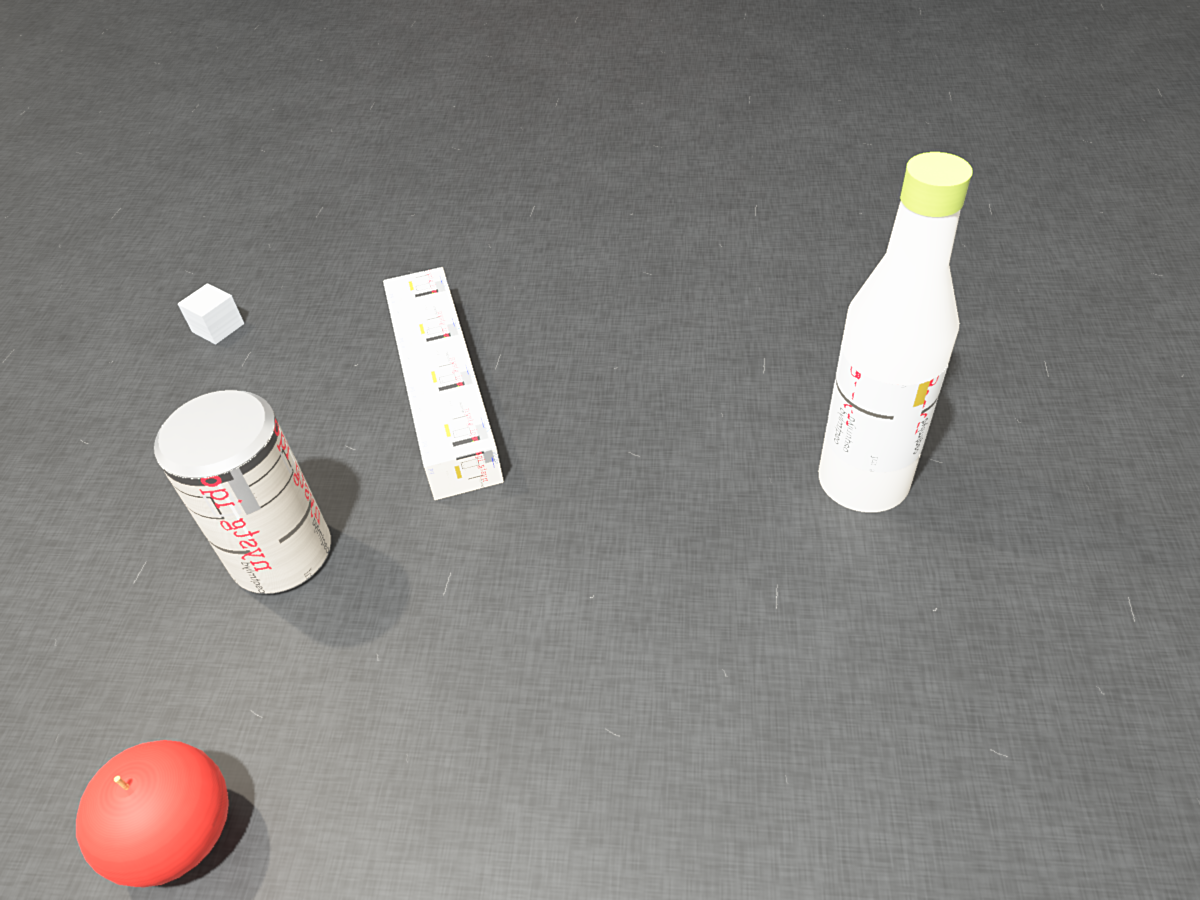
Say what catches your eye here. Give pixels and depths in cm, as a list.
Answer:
- can (244,489): 50.3 cm
- bottle (897,345): 48.8 cm

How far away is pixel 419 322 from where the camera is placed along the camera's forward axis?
27.16 inches

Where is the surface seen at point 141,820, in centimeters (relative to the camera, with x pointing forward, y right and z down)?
(42.4, -21.4, 17.3)

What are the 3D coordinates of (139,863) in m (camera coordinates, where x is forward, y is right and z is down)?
(0.424, -0.215, 0.193)

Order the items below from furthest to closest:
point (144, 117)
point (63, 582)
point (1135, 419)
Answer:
point (144, 117) → point (1135, 419) → point (63, 582)

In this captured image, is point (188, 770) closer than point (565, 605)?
Yes

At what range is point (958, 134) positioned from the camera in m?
0.89

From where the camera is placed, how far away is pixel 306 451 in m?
0.66

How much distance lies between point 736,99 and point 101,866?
0.86 meters

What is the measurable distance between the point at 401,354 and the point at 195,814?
33.9 centimetres

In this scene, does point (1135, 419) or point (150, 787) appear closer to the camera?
point (150, 787)

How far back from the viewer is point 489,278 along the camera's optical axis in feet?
2.56

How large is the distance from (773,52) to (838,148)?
0.21 m

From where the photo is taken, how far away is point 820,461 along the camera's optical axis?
60.9cm

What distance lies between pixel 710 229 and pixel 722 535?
1.104 ft

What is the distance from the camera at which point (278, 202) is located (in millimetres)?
880

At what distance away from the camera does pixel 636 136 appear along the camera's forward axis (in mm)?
923

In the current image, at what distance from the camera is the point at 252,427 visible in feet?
1.65
